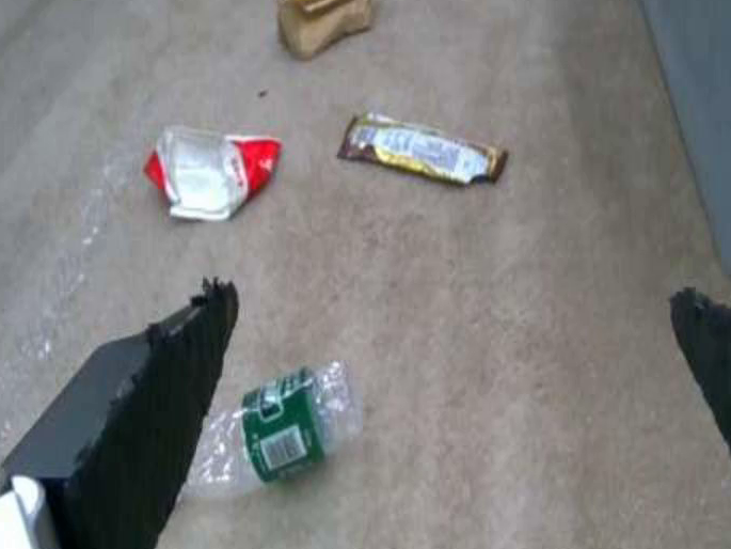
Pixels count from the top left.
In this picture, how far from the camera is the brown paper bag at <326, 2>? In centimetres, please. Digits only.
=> 80.3
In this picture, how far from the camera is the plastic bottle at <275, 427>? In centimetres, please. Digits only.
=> 39.7
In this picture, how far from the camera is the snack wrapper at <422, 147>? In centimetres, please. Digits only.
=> 64.5
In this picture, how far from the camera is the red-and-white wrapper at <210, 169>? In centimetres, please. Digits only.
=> 61.7
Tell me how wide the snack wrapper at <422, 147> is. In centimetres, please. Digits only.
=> 6.1
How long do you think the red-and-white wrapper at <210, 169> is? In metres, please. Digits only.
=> 0.145
